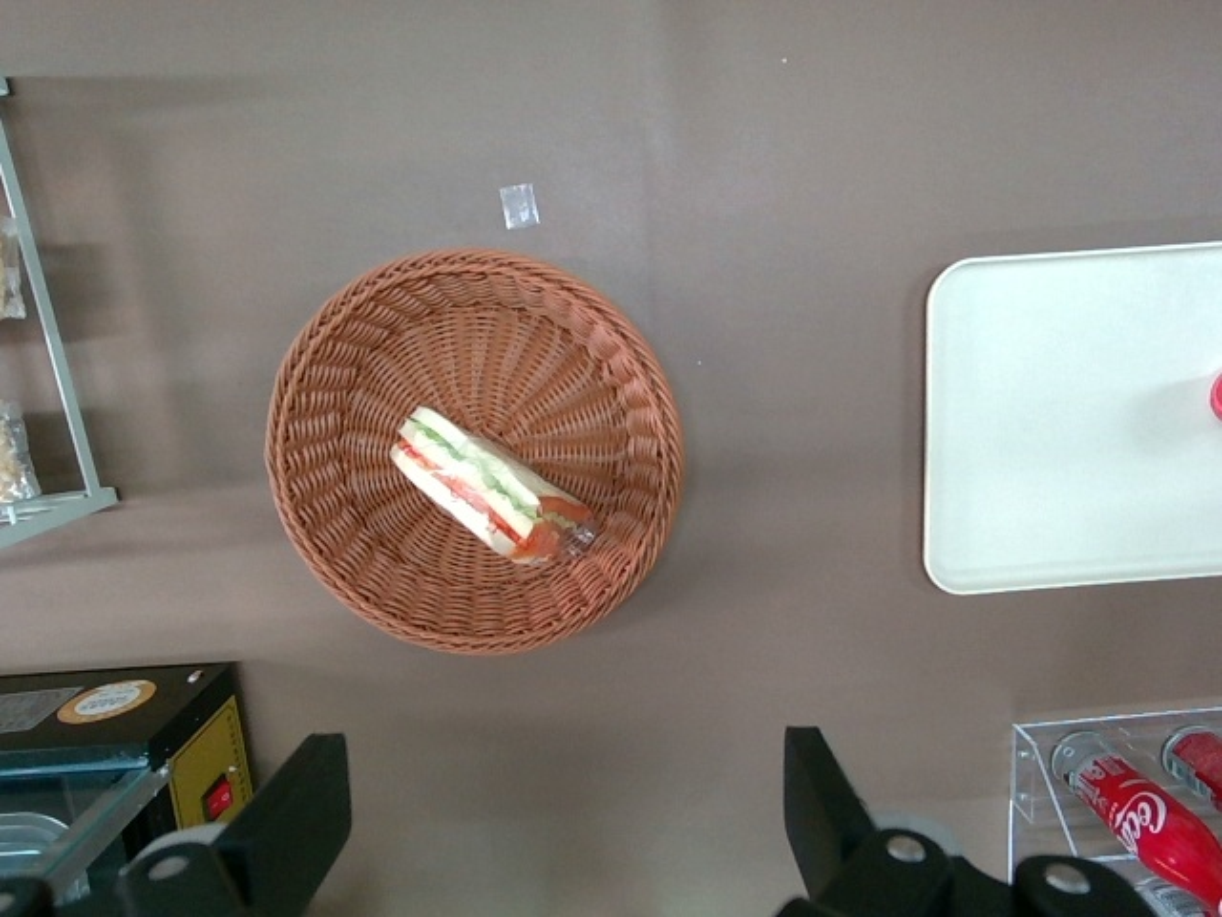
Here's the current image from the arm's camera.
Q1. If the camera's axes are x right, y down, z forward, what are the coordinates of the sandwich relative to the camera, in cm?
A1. (-8.3, 1.1, 48.4)

